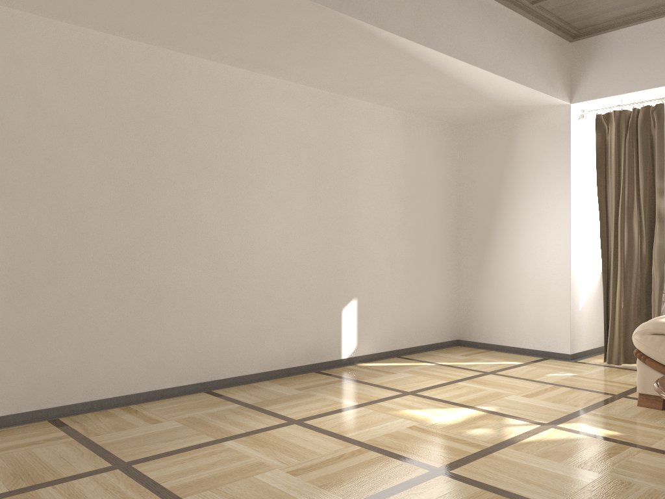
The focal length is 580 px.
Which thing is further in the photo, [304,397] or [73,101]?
[304,397]

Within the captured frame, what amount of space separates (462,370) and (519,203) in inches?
70.4

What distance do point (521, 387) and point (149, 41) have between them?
11.3 feet

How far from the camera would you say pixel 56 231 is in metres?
3.34

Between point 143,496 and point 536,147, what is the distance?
179 inches

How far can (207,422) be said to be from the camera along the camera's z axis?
3.24m

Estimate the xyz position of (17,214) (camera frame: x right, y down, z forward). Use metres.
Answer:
(-1.75, -0.19, 3.20)

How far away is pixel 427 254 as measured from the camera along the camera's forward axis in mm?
5689

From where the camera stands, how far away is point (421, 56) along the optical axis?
12.9 feet

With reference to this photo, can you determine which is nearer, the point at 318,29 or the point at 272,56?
the point at 318,29

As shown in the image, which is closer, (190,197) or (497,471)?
(497,471)

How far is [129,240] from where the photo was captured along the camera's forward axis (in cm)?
363

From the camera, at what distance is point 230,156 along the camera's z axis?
4.14 meters

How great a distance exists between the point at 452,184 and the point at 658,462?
12.2ft

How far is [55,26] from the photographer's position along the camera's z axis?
3338 millimetres

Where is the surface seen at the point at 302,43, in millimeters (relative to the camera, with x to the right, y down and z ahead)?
(-189, -1322, 3692)

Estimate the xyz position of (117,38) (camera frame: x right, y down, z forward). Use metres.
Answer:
(-1.34, -1.31, 3.59)

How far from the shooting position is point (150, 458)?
2.67 metres

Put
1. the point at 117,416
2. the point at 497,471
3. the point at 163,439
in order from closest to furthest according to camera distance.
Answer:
1. the point at 497,471
2. the point at 163,439
3. the point at 117,416

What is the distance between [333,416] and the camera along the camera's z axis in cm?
338

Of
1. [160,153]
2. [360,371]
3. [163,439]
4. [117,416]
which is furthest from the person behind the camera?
[360,371]

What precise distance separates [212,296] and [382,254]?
179 cm

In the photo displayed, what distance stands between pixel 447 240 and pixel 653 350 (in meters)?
2.61
